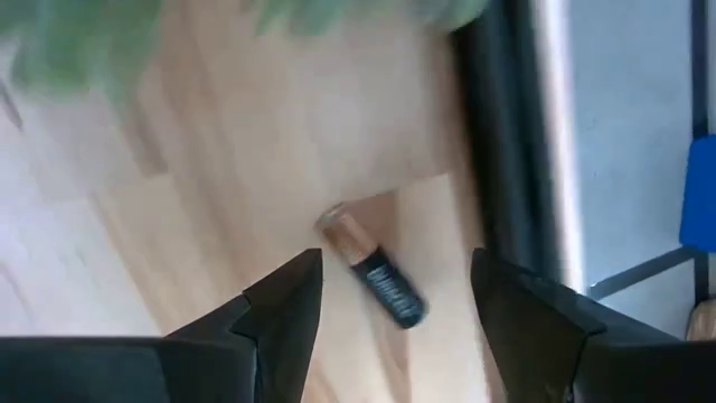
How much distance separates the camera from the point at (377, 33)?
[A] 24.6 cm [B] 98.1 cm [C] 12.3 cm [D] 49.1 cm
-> C
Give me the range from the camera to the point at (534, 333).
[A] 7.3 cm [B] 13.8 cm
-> A
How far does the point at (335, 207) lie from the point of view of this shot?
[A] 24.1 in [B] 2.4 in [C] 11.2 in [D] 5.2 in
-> D
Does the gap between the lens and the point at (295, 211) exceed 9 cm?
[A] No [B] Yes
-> B
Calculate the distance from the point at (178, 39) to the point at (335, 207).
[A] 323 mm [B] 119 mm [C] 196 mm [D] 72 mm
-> D
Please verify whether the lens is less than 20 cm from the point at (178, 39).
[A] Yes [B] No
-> A
